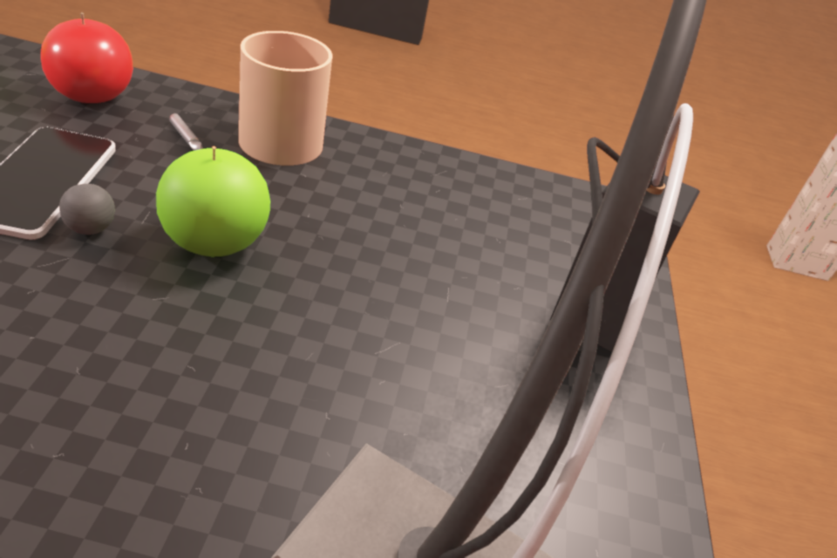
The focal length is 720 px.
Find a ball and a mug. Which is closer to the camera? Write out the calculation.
Ball: pixel (86, 208), depth ≈ 52.9 cm
Mug: pixel (283, 97), depth ≈ 62.8 cm
Compare the depths: 52.9 < 62.8
Closer: ball
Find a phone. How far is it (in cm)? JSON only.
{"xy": [46, 178], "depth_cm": 58.3}
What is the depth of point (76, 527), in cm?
38.1
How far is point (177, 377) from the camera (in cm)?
46.6
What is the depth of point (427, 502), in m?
0.330
